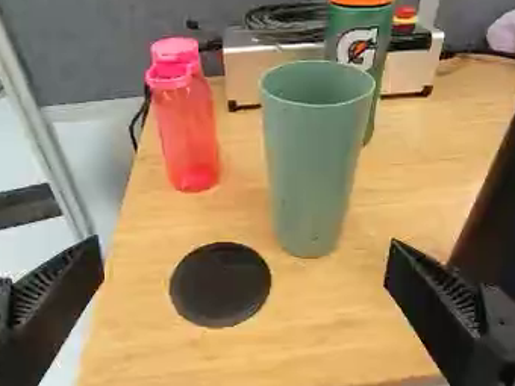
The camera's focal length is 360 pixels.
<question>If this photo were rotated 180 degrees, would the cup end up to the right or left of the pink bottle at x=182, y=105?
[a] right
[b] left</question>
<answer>b</answer>
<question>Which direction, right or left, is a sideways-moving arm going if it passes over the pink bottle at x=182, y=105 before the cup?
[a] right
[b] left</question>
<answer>a</answer>
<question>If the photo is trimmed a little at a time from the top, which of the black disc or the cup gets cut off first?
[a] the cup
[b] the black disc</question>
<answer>a</answer>
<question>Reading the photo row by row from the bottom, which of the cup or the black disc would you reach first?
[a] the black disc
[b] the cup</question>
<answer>a</answer>
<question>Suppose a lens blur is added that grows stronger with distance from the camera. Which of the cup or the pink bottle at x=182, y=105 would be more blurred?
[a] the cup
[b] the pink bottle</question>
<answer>b</answer>
